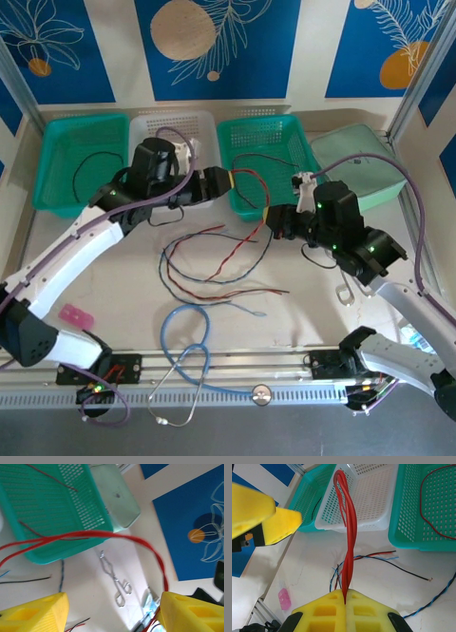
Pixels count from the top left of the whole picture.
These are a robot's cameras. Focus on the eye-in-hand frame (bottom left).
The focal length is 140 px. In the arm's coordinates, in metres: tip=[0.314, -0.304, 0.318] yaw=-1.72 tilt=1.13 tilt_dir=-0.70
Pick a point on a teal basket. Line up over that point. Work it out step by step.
Teal basket: at (52, 556)
Going straight down, the gripper lands at: (7, 607)
Offset right in the image ≈ 0.028 m
Offset up in the image ≈ 0.090 m
Image right, in the arm's axes = (cos(yaw), sin(yaw)) = (cos(-1.72), sin(-1.72)) = (-0.149, -0.989)
Image up, in the arm's axes = (-sin(yaw), cos(yaw)) = (0.989, -0.149)
Move = offset right × image right + offset up × image up = 0.028 × (-0.149, -0.989) + 0.090 × (0.989, -0.149) = (0.085, -0.041) m
Goal = tip + move = (0.314, -0.304) + (0.085, -0.041) = (0.399, -0.345) m
Length of the move = √(0.085² + (-0.041)²) = 0.094 m
Lined up before moving (within 0.02 m)? 0.094 ≥ 0.02, so no
